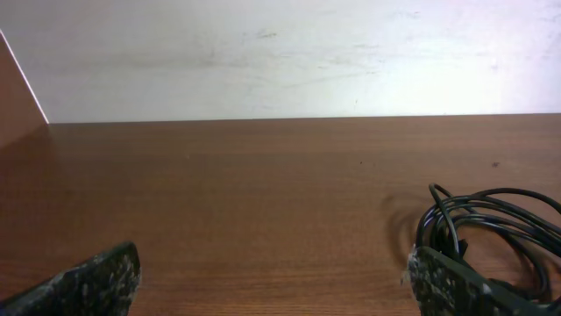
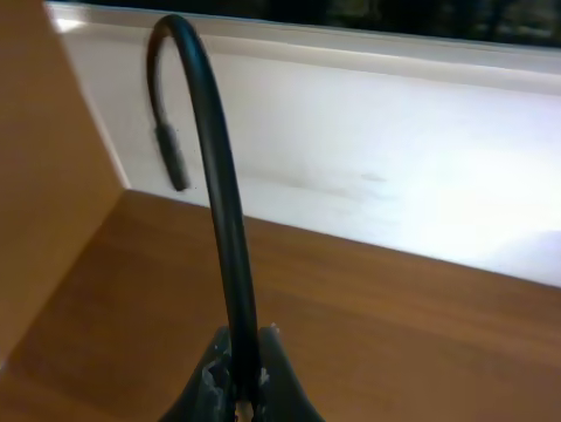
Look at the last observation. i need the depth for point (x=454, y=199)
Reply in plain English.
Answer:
The depth of point (x=454, y=199) is 0.633 m.
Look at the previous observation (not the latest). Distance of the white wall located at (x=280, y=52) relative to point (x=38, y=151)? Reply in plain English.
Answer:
In the real scene, point (x=38, y=151) and the white wall located at (x=280, y=52) are separated by 0.502 m, point to point.
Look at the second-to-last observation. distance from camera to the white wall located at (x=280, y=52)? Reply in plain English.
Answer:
The depth of the white wall located at (x=280, y=52) is 0.559 m.
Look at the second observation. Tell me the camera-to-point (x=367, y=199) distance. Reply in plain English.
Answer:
Point (x=367, y=199) has a depth from the camera of 0.688 m.
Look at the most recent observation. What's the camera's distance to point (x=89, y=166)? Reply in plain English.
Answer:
The camera is separated from point (x=89, y=166) by 0.728 m.
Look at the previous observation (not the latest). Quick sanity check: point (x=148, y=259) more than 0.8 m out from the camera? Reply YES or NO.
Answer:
NO
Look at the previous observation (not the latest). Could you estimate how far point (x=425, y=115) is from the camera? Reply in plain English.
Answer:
The camera is separated from point (x=425, y=115) by 0.610 m.
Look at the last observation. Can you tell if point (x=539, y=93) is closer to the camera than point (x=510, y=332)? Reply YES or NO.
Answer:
YES
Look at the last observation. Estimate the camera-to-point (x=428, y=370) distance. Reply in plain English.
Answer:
Point (x=428, y=370) sits 0.615 m from the camera.
